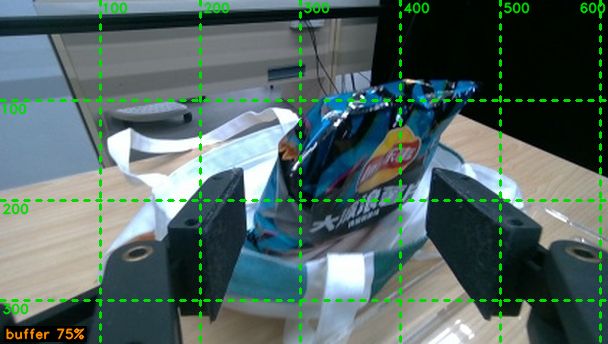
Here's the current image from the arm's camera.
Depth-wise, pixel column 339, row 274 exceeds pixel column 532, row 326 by 12.0 cm.
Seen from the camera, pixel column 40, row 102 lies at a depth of 107.3 cm.
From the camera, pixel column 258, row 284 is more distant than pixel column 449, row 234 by 10.4 cm.
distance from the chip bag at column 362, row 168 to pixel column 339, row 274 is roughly 7.0 cm
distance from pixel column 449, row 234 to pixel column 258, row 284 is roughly 13.6 cm
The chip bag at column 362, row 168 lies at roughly 20.8 cm from the camera.
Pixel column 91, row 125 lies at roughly 122.4 cm from the camera.
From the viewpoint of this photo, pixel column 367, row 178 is 22.1 cm away.
